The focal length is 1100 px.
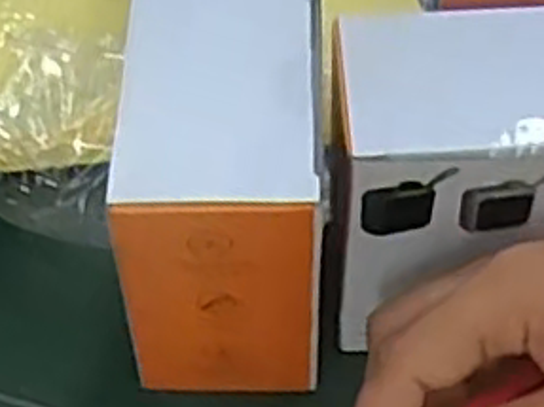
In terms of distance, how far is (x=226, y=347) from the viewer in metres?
0.375

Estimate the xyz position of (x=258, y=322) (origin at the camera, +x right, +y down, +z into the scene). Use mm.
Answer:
(-5, 39, 362)

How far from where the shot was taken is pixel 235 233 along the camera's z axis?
323 mm

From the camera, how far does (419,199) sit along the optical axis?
13.29 inches

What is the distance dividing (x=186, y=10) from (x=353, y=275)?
4.12 inches

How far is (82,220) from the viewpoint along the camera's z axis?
428mm

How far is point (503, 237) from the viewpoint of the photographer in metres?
0.354

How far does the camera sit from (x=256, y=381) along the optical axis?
39.4 cm

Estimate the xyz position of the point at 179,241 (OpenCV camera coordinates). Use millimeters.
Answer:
(-28, 11, 326)

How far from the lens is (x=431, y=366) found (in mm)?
307

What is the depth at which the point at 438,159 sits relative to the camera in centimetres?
32.5

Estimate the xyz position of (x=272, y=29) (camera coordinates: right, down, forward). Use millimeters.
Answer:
(0, -57, 362)

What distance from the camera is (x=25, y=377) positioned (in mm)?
438
